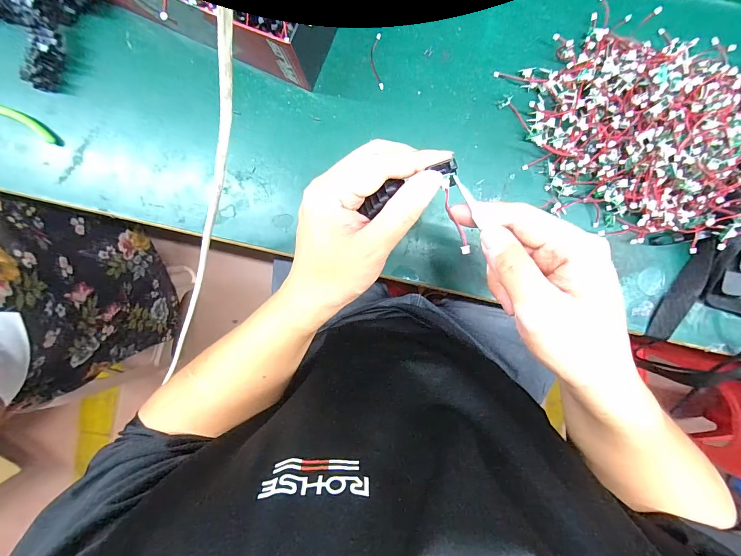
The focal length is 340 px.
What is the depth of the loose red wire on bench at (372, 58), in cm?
36.0
